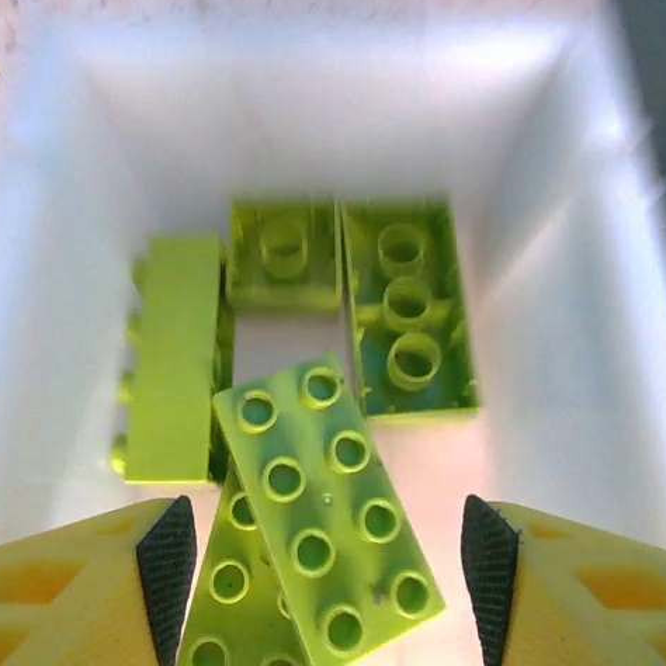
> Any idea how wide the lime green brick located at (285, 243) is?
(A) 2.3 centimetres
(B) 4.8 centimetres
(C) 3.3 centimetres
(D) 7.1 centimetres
C
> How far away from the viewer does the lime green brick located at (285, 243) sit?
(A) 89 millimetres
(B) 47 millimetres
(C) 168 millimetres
C
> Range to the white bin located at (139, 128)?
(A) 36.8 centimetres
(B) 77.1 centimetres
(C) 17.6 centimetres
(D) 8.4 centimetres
C
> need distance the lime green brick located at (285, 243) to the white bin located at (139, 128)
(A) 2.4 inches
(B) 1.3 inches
A
